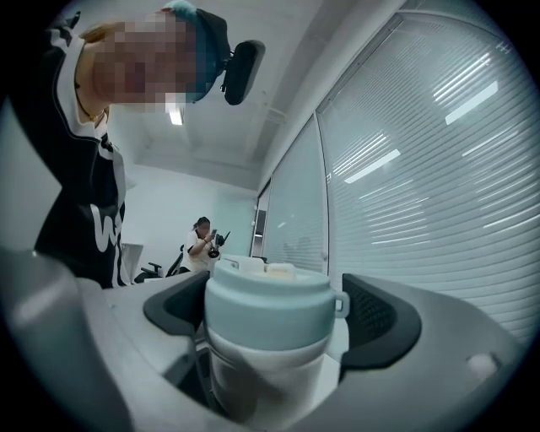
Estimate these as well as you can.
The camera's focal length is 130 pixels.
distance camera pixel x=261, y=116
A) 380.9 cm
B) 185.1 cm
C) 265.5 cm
B
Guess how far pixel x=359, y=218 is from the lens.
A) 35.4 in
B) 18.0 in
B
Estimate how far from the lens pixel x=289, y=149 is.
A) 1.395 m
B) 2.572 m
A
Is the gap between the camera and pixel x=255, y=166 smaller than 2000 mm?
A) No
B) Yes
A
